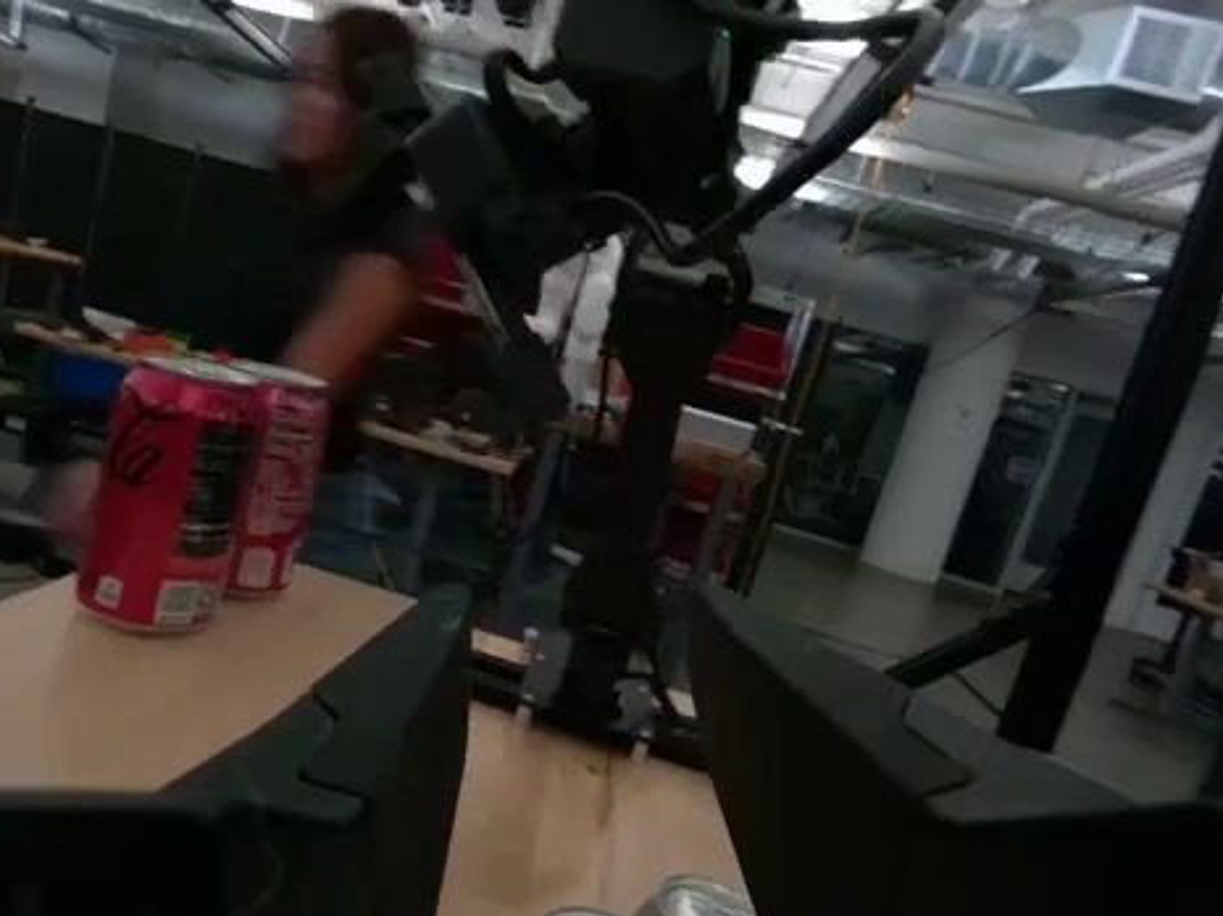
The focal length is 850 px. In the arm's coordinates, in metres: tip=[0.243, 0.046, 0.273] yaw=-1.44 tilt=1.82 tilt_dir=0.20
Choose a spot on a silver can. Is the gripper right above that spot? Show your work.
Silver can: pixel (679, 909)
Spot straight below the gripper: below the picture
Offset right in the picture ≈ 0.103 m
Offset up in the picture ≈ 0.220 m
Picture right, in the arm's axes = (cos(yaw), sin(yaw)) = (cos(-1.44), sin(-1.44)) = (0.130, -0.991)
Picture up, in the arm's axes = (-sin(yaw), cos(yaw)) = (0.991, 0.130)
Move = offset right × picture right + offset up × picture up = 0.103 × (0.130, -0.991) + 0.220 × (0.991, 0.130) = (0.231, -0.073) m
Target = tip + move = (0.243, 0.046) + (0.231, -0.073) = (0.474, -0.027) m
Length of the move = √(0.231² + (-0.073)²) = 0.242 m
Lined up (within 0.02 m)? 0.242 ≥ 0.02, so no
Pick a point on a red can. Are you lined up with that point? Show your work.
Red can: pixel (177, 464)
Spot straight below the gripper: below the picture
Offset right in the picture ≈ -0.154 m
Offset up in the picture ≈ 0.270 m
Picture right, in the arm's axes = (cos(yaw), sin(yaw)) = (cos(-1.44), sin(-1.44)) = (0.130, -0.991)
Picture up, in the arm's axes = (-sin(yaw), cos(yaw)) = (0.991, 0.130)
Move = offset right × picture right + offset up × picture up = -0.154 × (0.130, -0.991) + 0.270 × (0.991, 0.130) = (0.248, 0.188) m
Target = tip + move = (0.243, 0.046) + (0.248, 0.188) = (0.491, 0.234) m
Length of the move = √(0.248² + 0.188²) = 0.311 m
Lined up (within 0.02 m)? 0.311 ≥ 0.02, so no
